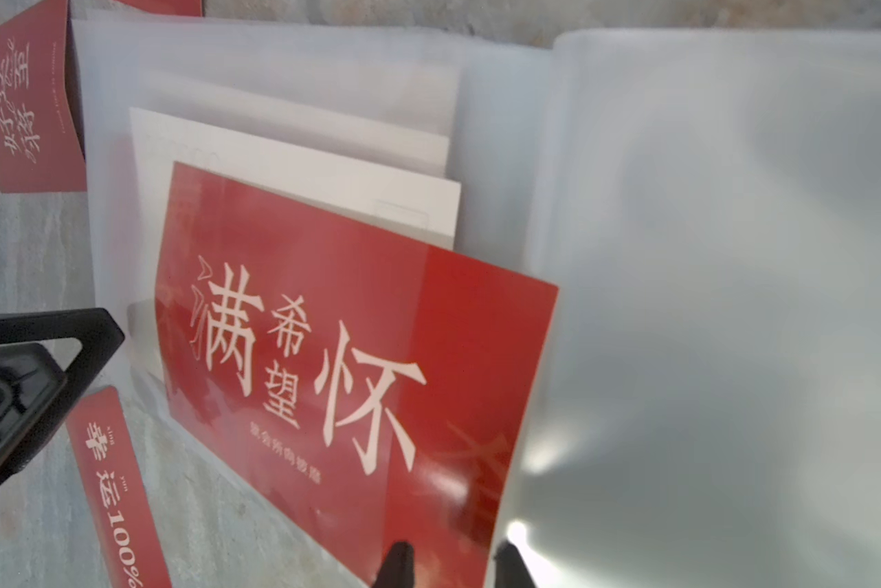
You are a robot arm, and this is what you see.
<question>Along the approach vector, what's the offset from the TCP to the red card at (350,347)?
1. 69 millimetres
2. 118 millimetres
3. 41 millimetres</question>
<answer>3. 41 millimetres</answer>
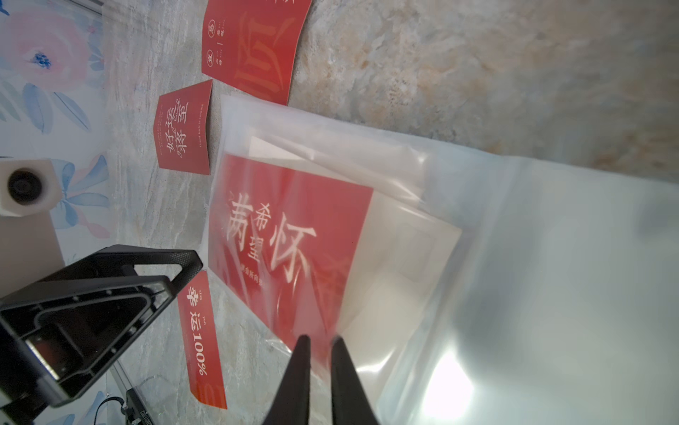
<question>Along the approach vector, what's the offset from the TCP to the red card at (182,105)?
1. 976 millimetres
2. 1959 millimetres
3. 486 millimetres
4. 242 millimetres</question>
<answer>4. 242 millimetres</answer>
